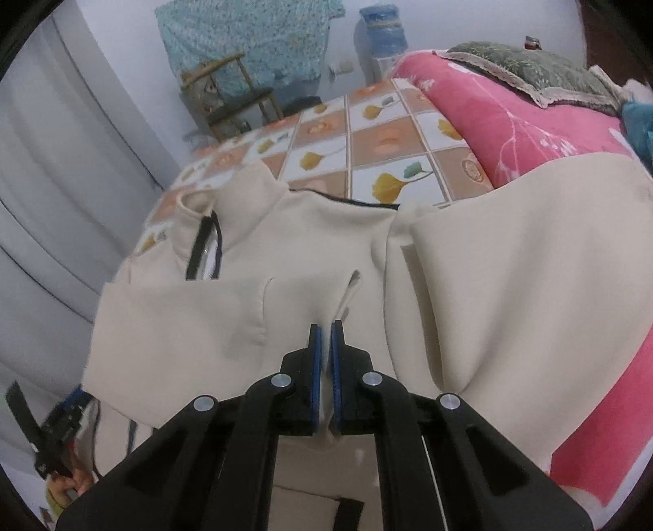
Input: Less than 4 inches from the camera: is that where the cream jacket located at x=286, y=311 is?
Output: no
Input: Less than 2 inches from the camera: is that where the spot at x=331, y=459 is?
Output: no
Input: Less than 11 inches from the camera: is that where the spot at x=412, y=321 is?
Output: yes
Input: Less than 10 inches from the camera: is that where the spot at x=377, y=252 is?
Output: yes
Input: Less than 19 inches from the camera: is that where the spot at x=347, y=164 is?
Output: yes
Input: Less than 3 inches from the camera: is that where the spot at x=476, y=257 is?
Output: no
